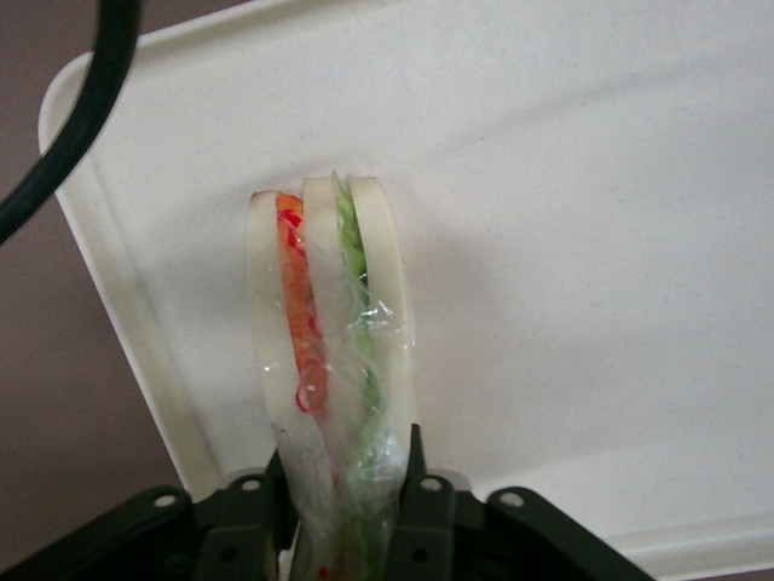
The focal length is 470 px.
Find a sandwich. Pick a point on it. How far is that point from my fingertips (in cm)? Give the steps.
Where the fingertips would meet: pixel (355, 447), depth ≈ 16.3 cm
Sandwich: pixel (329, 351), depth ≈ 12.4 cm
Forward = object depth - fingertip depth = 12.4 - 16.3 = -3.9 cm
Right of the fingertips ≈ -0.4 cm
Down from the fingertips ≈ -3.8 cm
Straight-line distance = sqrt(forward^2 + right^2 + down^2) = sqrt((-3.9)^2 + (-0.4)^2 + (-3.8)^2) = 5.5 cm
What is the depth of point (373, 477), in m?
0.12
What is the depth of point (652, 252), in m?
0.18
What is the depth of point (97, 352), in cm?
20.7
